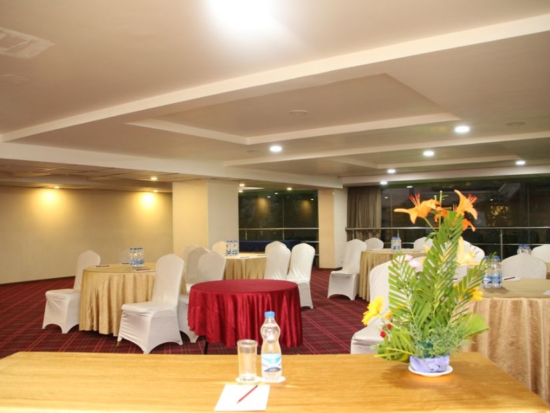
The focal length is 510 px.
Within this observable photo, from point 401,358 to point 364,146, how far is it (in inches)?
273

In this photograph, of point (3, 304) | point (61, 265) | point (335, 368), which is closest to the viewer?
point (335, 368)

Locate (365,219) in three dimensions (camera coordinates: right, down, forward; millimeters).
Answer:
(2595, 362, 14609)

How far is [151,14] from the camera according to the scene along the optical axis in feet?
9.93

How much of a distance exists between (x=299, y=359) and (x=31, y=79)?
3.49m

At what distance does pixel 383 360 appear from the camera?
2135mm

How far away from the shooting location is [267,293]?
15.1 ft

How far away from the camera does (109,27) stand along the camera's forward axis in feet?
10.6

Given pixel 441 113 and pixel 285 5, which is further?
pixel 441 113

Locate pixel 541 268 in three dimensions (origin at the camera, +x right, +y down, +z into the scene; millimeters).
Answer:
(2662, 620, 5109)

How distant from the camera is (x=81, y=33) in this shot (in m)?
3.31

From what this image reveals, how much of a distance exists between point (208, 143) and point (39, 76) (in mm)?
3465

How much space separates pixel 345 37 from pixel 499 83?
166 cm

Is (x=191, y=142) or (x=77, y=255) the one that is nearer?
(x=191, y=142)

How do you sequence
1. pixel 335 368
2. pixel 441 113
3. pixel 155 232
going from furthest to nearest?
pixel 155 232 > pixel 441 113 > pixel 335 368

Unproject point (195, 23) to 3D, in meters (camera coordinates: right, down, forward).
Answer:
(-0.50, -1.14, 3.18)

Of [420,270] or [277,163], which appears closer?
[420,270]

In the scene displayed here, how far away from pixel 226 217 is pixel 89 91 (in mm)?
6626

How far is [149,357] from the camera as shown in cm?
225

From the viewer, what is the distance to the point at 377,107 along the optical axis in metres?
5.82

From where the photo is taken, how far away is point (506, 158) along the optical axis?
10094 mm

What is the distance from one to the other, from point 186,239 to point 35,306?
3.44m

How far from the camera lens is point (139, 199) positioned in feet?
47.4
